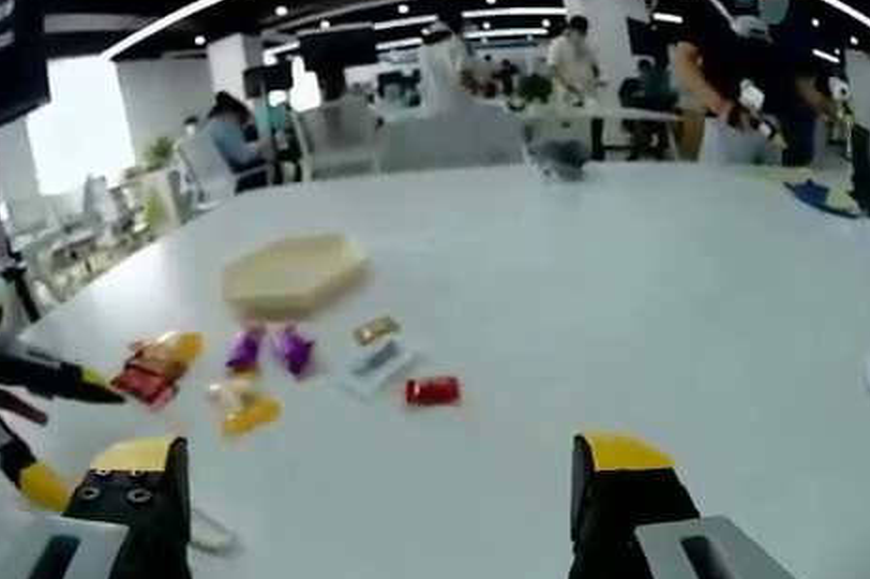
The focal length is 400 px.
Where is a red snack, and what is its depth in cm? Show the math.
Pixel: (432, 392)
Edge pixels: (405, 390), (460, 390)
Apparent size = 460 − 405 = 55 px
Actual size ≈ 4.3 cm
Depth = focal length × actual size / apparent size = 400 × 4.3 / 55 = 31.3 cm
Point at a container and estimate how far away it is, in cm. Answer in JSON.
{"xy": [291, 274], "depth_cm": 56.8}
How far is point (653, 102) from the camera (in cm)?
292.1
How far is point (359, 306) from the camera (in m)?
0.466
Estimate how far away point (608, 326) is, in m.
0.343
